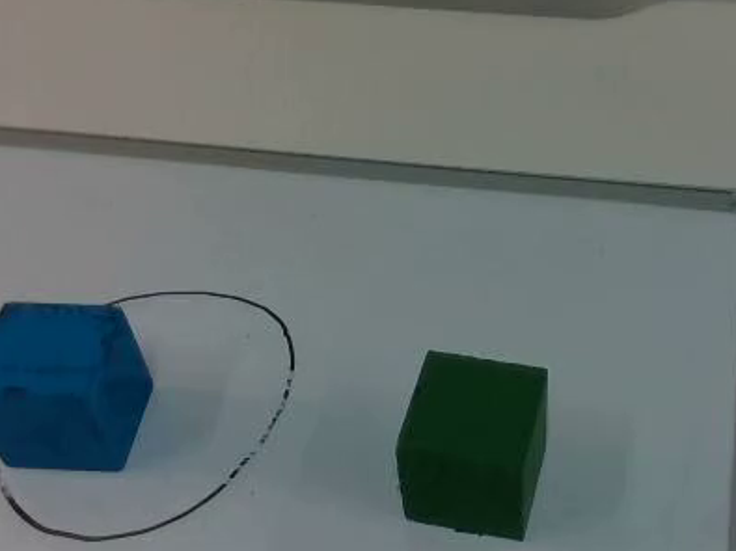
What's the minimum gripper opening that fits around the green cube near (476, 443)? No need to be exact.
6 centimeters
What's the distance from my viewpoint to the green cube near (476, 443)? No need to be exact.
41 centimeters
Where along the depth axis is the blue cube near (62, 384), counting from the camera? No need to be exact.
43 centimeters
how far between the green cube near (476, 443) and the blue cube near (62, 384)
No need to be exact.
16 centimeters
